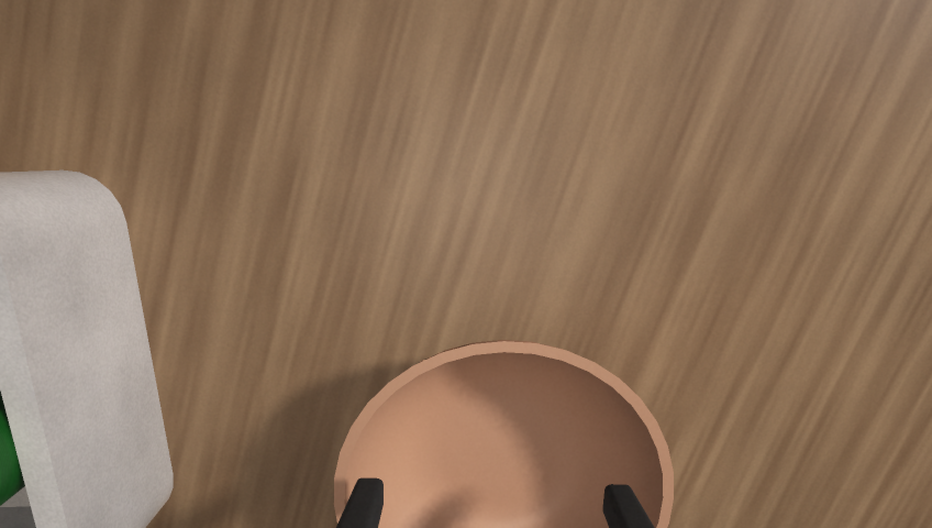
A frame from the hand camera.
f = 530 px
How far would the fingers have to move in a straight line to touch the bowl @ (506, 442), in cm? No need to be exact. Roughly 3 cm.
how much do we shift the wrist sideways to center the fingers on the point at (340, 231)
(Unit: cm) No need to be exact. Approximately 4 cm left.
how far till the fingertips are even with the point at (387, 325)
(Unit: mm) 32 mm along the approach axis.
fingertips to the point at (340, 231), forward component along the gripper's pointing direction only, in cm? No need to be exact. Roughly 3 cm ahead of the tips.
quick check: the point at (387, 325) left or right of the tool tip Left, as far as I can tell.
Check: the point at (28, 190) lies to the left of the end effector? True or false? true
